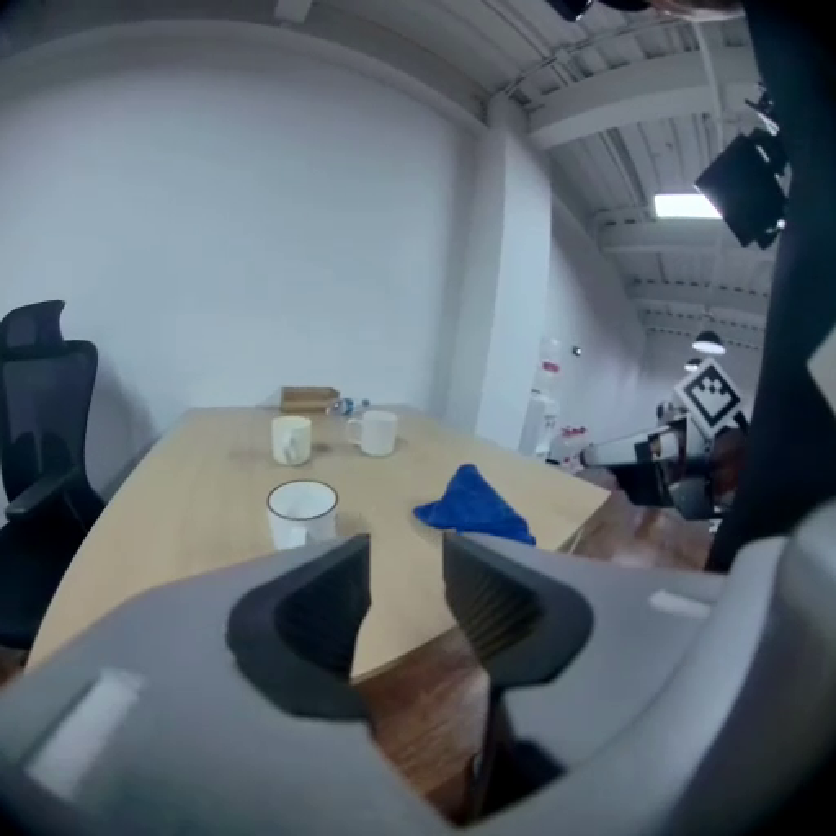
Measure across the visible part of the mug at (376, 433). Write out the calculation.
Real span ≈ 13.2 cm
Edge pixels: (346, 430), (396, 435)
Apparent span = √((396 - 346)² + (435 - 430)²) = 50 px
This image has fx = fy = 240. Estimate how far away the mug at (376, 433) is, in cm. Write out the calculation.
Depth = focal length × real span / apparent span = 240 × 13.2 / 50 = 63.4 cm
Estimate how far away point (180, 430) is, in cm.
59.2
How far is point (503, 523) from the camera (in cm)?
32.9
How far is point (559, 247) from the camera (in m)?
1.751
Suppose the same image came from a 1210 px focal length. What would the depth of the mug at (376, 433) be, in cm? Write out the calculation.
Depth = focal length × real span / apparent span = 1210 × 13.2 / 50 = 319.4 cm
